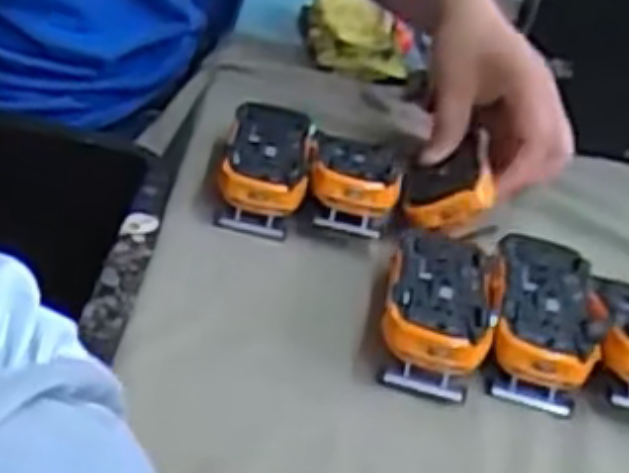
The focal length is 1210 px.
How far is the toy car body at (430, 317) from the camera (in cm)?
65.6
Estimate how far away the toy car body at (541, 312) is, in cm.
66.7
